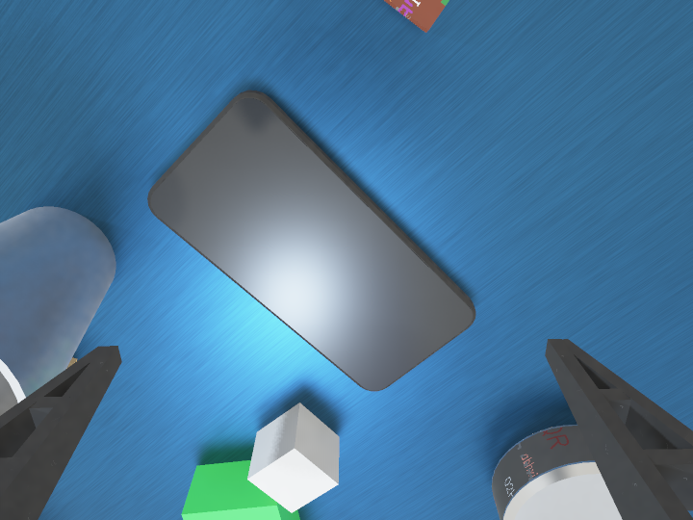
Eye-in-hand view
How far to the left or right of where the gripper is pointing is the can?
110 millimeters to the right, approximately.
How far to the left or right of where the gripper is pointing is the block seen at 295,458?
23 millimeters to the left, approximately.
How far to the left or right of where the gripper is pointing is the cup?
106 millimeters to the left, approximately.
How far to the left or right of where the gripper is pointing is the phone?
14 millimeters to the left, approximately.
